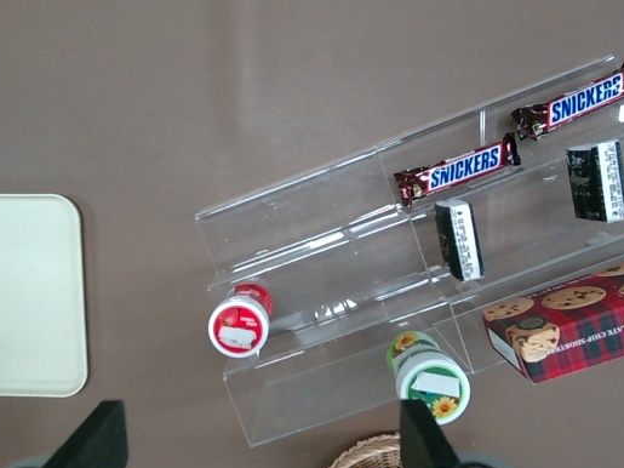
Prompt: How far into the scene is the surface at 510,207, counting from the camera?
Response: 57.5 cm

Prompt: dist the surface at 561,160 to the surface at 439,187?
Response: 16.9 cm

Prompt: The surface at 154,284 — depth?
Response: 59.0 cm

